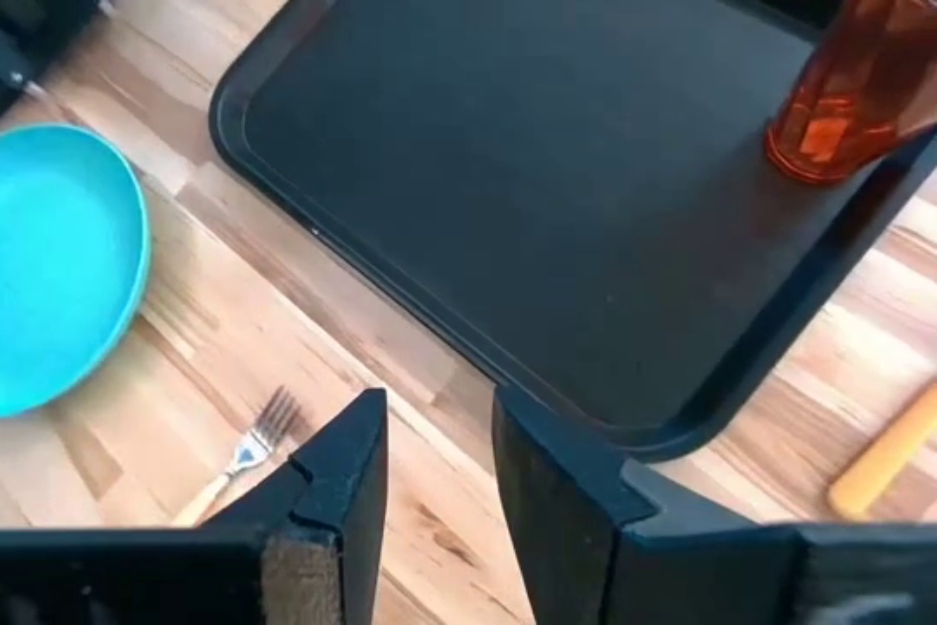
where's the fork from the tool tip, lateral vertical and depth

10.8 cm to the left, 17.8 cm down, 25.9 cm forward

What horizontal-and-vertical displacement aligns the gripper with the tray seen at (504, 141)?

7.3 cm to the right, 2.8 cm up

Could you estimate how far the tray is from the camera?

42.6 cm

